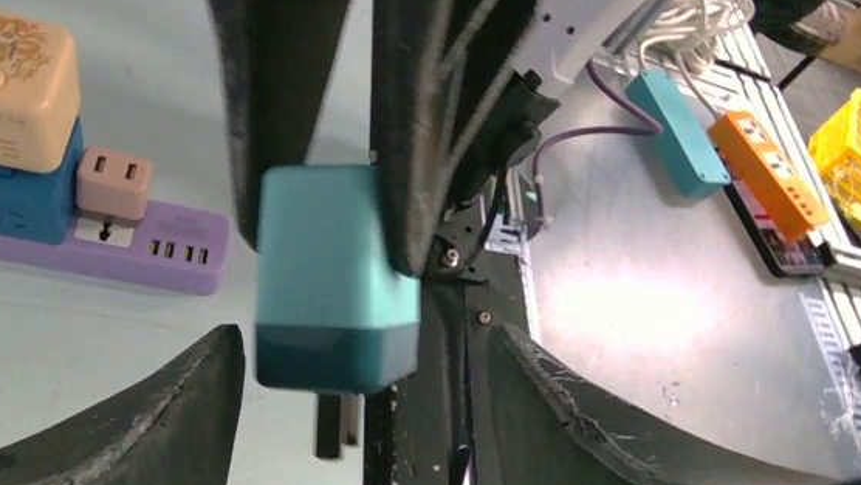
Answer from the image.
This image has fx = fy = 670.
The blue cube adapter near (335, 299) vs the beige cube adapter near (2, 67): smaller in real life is the blue cube adapter.
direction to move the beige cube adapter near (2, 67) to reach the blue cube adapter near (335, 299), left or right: right
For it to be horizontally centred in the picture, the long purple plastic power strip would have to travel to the right.
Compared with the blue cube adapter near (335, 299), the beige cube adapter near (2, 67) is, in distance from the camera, farther.
